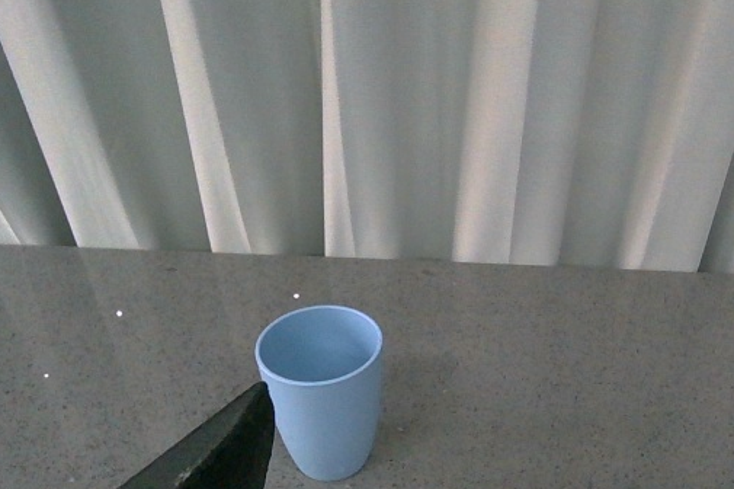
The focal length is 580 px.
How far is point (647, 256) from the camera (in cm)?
65.8
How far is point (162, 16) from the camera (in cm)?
54.6
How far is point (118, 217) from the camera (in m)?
0.66
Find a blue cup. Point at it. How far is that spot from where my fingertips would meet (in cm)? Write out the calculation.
Where the fingertips would meet: at (506, 404), depth ≈ 10.2 cm
Blue cup: at (319, 354), depth ≈ 41.4 cm
Forward = object depth − fingertip depth = 41.4 − 10.2 = 31.2 cm
Right of the fingertips ≈ -10.6 cm
Down from the fingertips ≈ 3.0 cm
Straight-line distance = √(forward² + right² + down²) = √(31.2² + (-10.6)² + 3.0²) = 33.1 cm
